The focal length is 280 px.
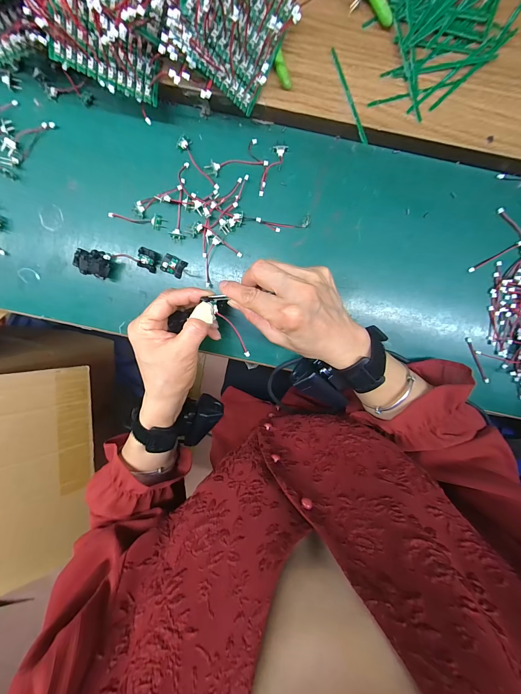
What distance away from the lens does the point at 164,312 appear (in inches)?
9.95

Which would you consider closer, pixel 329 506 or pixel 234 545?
pixel 234 545

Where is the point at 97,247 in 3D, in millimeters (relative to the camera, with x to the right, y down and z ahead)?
(-188, -115, 320)

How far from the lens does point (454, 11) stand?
0.235 meters

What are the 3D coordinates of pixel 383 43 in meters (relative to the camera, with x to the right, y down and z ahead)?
(0.111, -0.273, 0.248)

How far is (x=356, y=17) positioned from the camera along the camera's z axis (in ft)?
0.810

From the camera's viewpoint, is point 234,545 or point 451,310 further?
point 451,310

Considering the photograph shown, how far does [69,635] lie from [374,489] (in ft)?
0.753

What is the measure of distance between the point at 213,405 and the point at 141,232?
0.711ft

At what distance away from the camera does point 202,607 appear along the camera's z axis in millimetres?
179

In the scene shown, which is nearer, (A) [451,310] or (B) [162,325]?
(B) [162,325]

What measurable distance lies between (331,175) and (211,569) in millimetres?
371

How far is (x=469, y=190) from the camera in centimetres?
28.9

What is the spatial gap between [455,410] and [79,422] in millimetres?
542

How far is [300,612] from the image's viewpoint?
0.557 feet

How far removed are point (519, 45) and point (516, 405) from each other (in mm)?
354

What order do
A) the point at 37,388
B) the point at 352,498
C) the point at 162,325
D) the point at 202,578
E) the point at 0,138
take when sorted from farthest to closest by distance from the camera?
the point at 37,388
the point at 0,138
the point at 162,325
the point at 352,498
the point at 202,578

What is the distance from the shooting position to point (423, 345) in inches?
12.78

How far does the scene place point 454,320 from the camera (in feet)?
1.032

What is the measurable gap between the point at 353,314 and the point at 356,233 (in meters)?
0.089

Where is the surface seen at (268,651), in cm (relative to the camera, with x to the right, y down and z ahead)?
(0.4, 17.6, 16.0)

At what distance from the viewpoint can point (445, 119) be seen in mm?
256

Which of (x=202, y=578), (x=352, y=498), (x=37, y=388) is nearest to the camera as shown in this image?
(x=202, y=578)
